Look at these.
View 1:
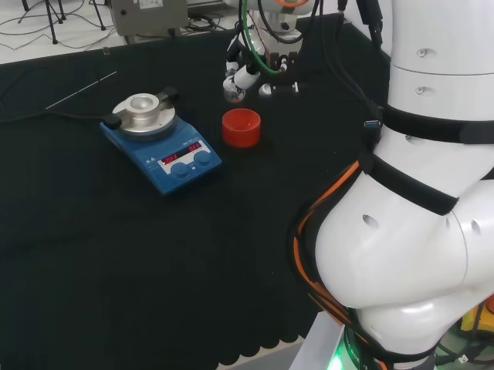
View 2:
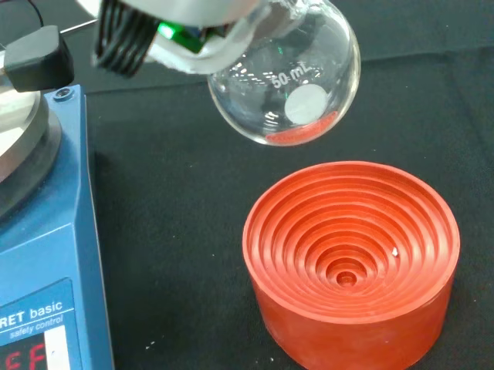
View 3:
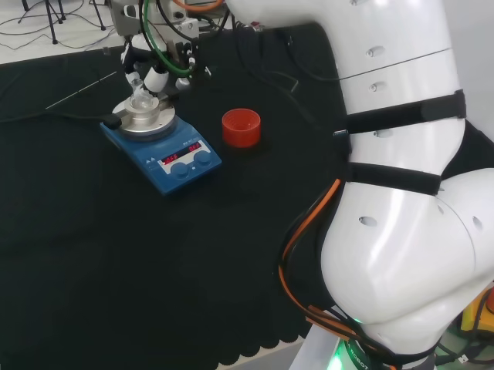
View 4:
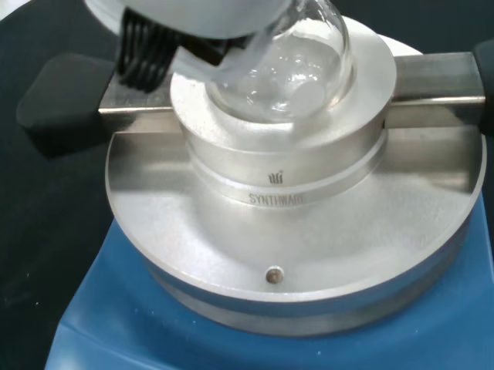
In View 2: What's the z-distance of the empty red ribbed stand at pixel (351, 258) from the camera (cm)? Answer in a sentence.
The empty red ribbed stand at pixel (351, 258) has a depth from the camera of 24.8 centimetres.
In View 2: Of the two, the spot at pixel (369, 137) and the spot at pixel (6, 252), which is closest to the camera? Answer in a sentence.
Between the spot at pixel (369, 137) and the spot at pixel (6, 252), the one closer to the camera is the spot at pixel (6, 252).
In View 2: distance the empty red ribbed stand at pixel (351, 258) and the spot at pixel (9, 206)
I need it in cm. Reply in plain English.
Straight-line distance, the empty red ribbed stand at pixel (351, 258) to the spot at pixel (9, 206): 17.7 centimetres.
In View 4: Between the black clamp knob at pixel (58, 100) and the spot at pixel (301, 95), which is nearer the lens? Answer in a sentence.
In the depth comparison of the spot at pixel (301, 95) and the black clamp knob at pixel (58, 100), the closer one is the spot at pixel (301, 95).
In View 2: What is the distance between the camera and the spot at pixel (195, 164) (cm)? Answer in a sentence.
From where the picture was taken, the spot at pixel (195, 164) is about 34.4 centimetres away.
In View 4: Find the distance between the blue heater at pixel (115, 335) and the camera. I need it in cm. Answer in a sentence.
The distance between the camera and the blue heater at pixel (115, 335) comes out to 17.2 centimetres.
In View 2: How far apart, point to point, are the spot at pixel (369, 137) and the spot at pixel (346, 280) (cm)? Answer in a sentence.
The Euclidean distance from the spot at pixel (369, 137) to the spot at pixel (346, 280) measures 12.7 centimetres.
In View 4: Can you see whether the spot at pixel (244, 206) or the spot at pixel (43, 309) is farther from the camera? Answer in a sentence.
Comparing the spot at pixel (244, 206) with the spot at pixel (43, 309), the object at greater depth is the spot at pixel (43, 309).
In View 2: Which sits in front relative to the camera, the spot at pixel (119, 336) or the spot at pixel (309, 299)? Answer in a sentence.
Measured from the camera, the closer of the spot at pixel (119, 336) and the spot at pixel (309, 299) is the spot at pixel (309, 299).
